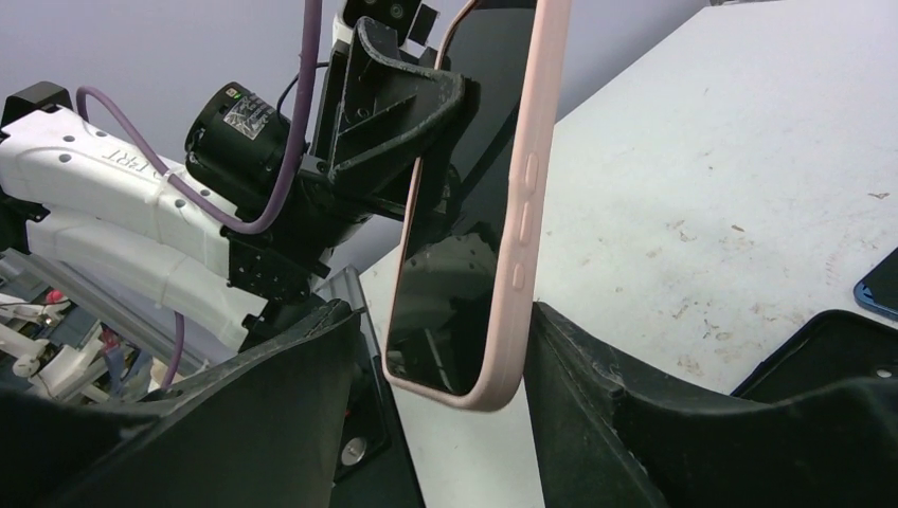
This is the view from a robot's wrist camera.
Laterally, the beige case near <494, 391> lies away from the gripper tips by 0.015m right.
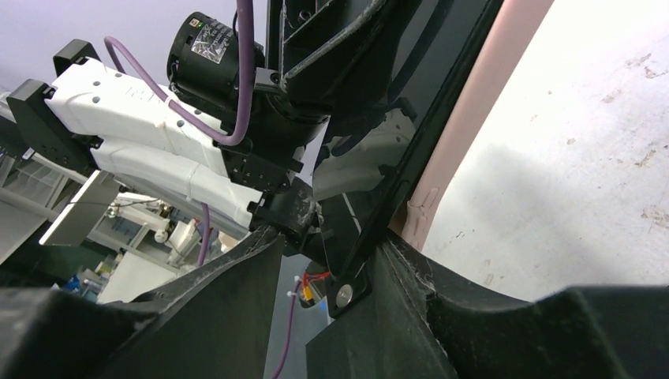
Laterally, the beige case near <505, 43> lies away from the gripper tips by 0.041m right.
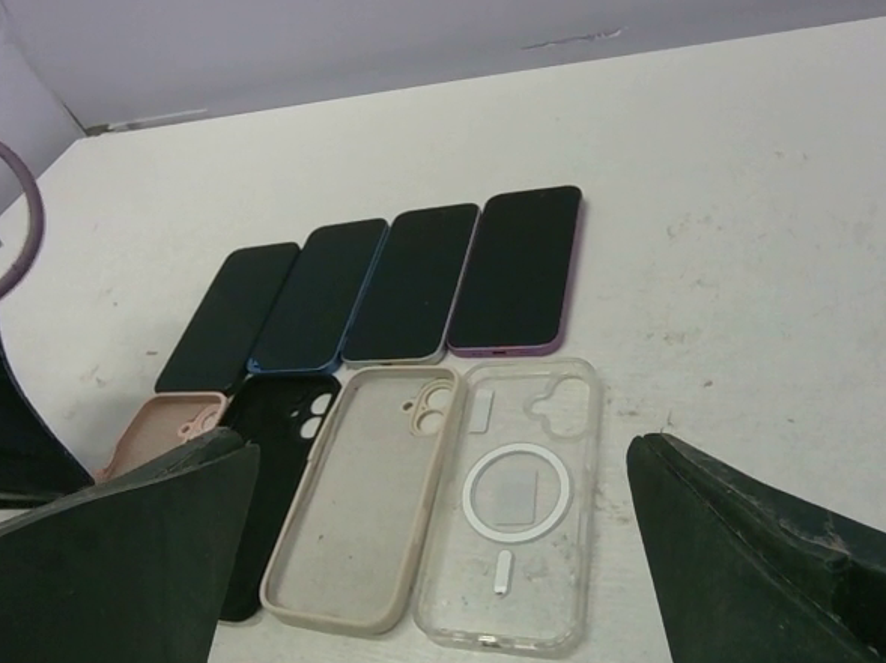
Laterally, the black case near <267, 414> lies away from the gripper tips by 0.112m left.
